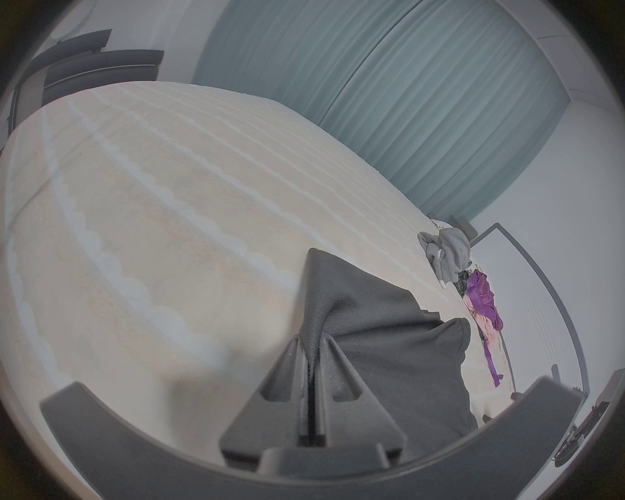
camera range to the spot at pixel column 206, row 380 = 7 cm.
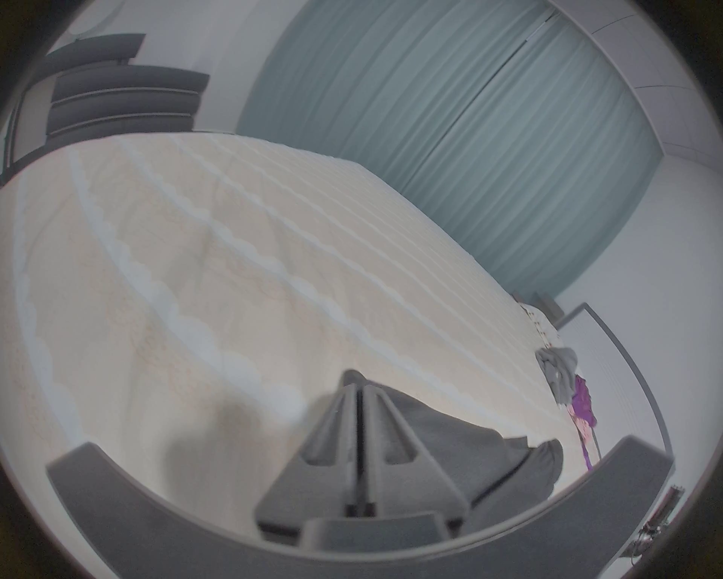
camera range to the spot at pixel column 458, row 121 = 96 cm.
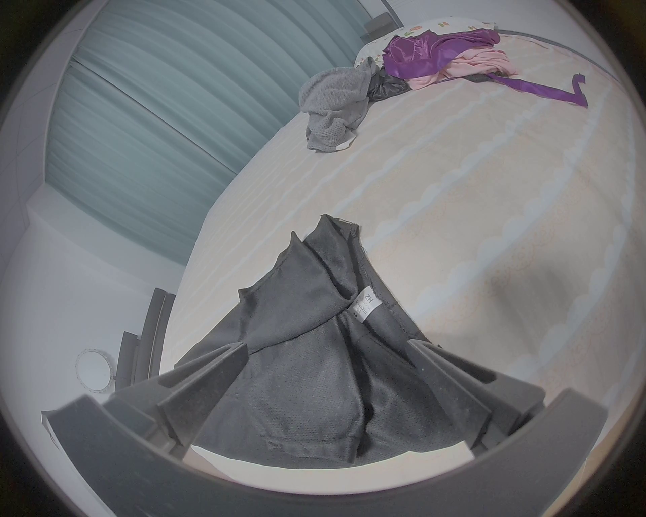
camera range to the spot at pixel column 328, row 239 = 18 cm.
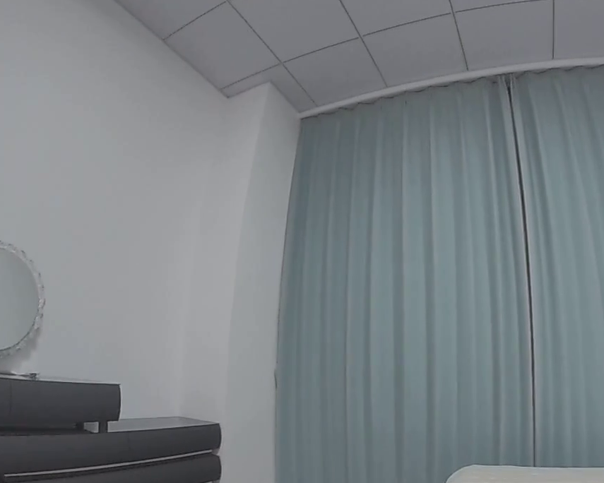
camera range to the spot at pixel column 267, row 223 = 260 cm.
